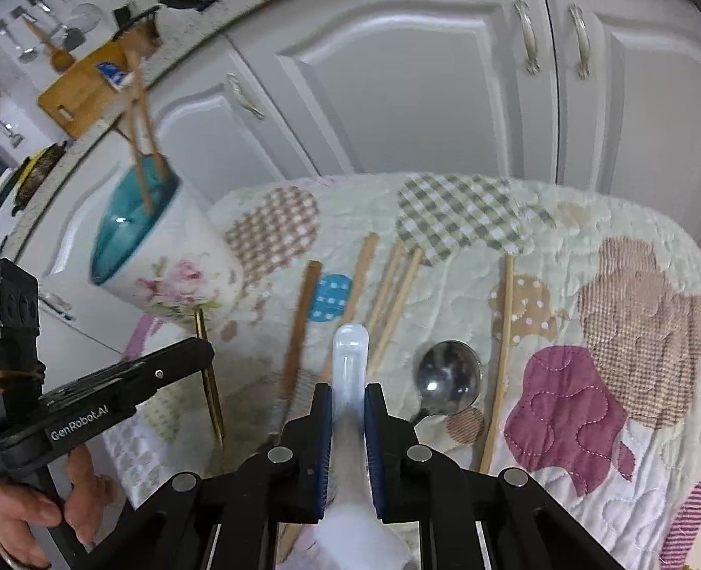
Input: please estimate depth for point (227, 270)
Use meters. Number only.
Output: 0.260
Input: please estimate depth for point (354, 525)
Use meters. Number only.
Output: 0.116
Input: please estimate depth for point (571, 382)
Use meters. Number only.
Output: 0.135
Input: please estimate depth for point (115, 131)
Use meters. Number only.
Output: 0.544
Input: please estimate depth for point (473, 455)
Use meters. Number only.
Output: 0.138
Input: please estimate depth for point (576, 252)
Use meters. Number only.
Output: 0.172
